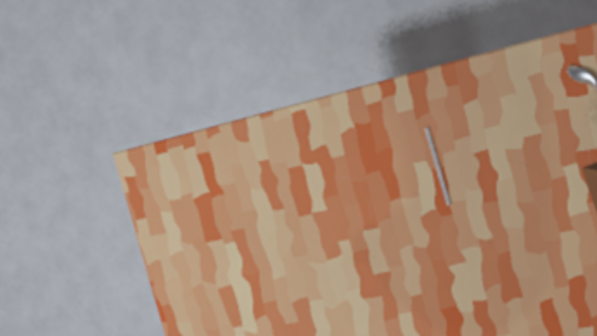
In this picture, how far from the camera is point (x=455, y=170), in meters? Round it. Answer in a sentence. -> Seen from the camera, point (x=455, y=170) lies at a depth of 0.39 meters.
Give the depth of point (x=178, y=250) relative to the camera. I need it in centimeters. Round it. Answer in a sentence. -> The camera is separated from point (x=178, y=250) by 43 centimeters.
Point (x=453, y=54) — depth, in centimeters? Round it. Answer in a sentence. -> Point (x=453, y=54) has a depth from the camera of 103 centimeters.
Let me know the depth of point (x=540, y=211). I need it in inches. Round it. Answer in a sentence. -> From where the picture was taken, point (x=540, y=211) is about 15 inches away.
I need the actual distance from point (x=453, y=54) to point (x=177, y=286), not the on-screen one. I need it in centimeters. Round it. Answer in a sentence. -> distance from point (x=453, y=54) to point (x=177, y=286) is roughly 83 centimeters
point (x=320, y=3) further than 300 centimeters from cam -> No
